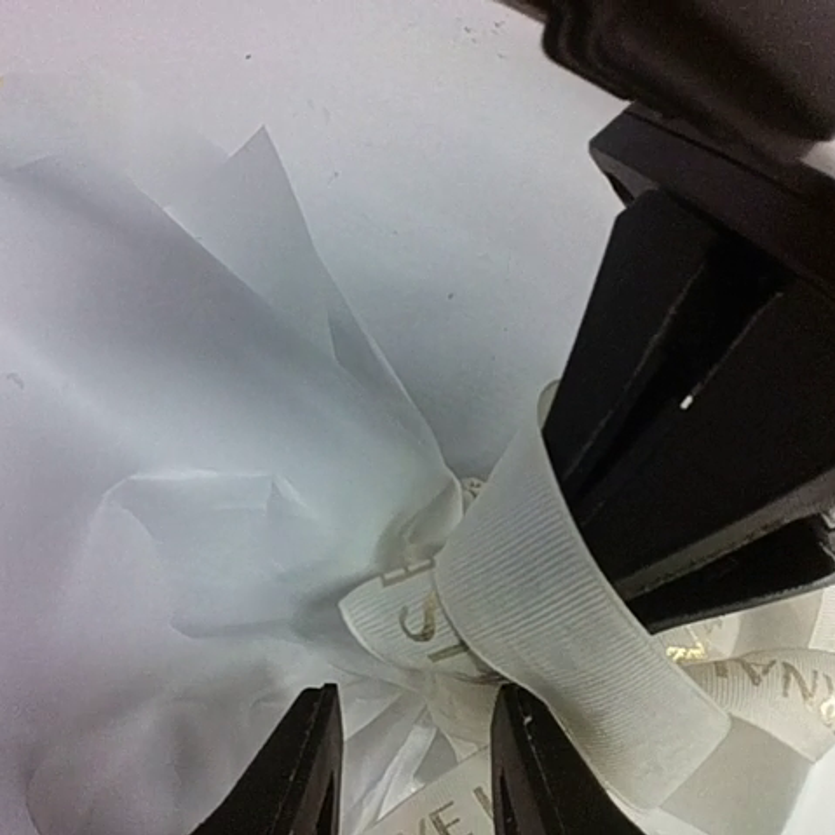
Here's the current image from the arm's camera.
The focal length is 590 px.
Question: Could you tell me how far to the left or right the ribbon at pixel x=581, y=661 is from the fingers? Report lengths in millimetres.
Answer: About 22 millimetres to the right, I think.

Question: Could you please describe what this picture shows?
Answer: A close-up view shows black gripper parts beside pale ribbon with gold lettering, tied around gathered, translucent white wrapping material.

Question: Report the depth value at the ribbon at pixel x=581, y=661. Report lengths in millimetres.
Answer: I'd say 76 millimetres.

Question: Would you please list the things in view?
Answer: Lettered ribbon, white wrapping, black gripper parts

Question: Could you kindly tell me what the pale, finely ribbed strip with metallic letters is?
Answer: It is a cream-white ribbon with gold lettering.

